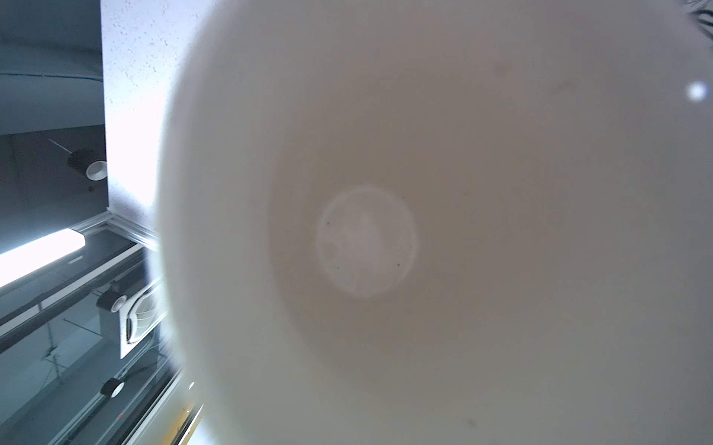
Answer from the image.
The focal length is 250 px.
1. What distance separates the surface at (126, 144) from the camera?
63 centimeters
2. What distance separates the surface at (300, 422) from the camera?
7 centimeters
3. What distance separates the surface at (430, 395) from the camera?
7 centimeters
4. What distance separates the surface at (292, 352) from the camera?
7 centimeters
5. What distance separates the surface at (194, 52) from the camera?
7 centimeters
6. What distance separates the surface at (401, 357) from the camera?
7 centimeters
